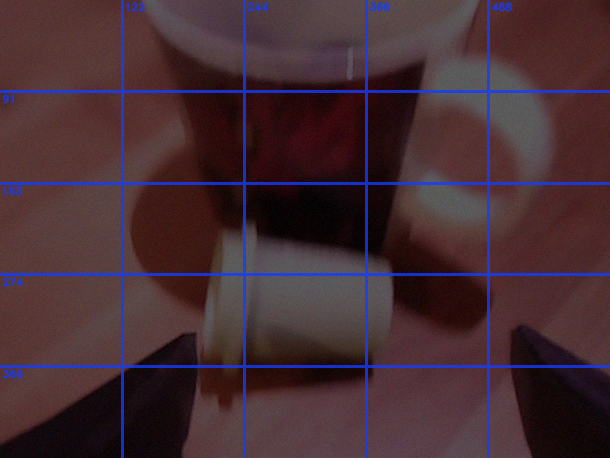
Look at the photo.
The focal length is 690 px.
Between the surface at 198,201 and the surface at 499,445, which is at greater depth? surface at 198,201
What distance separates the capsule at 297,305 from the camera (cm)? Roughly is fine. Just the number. 17
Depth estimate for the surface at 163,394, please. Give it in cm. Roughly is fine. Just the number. 12
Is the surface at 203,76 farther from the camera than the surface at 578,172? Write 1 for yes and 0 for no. 0
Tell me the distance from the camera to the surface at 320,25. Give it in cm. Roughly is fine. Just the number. 23
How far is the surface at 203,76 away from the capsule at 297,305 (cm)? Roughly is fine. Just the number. 6
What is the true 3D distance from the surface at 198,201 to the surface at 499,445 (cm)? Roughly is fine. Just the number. 12
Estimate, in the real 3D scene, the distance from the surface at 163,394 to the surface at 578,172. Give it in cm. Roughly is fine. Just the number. 17
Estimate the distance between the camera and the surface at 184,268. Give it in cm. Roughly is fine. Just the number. 21
